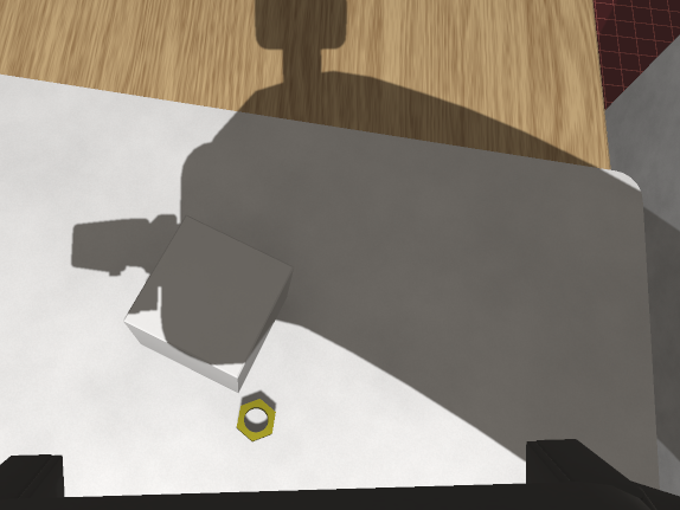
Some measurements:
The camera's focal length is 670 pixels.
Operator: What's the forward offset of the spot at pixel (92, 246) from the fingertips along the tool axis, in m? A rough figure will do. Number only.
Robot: 0.19
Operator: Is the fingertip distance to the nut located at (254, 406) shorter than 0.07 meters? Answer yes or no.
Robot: No.
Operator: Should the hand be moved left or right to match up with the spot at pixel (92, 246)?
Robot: left
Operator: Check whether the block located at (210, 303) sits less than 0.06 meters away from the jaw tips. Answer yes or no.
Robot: No.
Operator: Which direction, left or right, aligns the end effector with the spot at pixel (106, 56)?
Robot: left
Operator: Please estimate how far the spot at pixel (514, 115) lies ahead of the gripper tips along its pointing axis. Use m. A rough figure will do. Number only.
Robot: 0.24
